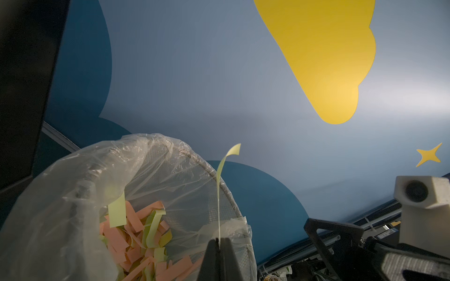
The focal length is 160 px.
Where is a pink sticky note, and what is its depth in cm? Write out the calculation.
Pixel: (157, 205)
Edges: (137, 215), (162, 203)
Apparent size = sqrt((162 - 137)^2 + (215 - 203)^2) = 28 px
Physical size: about 5.3 cm
Depth = focal length * physical size / apparent size = 160 * 5.3 / 28 = 30.3 cm
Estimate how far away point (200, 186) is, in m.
0.301
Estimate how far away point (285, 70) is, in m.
0.347
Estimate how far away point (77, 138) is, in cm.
44.3
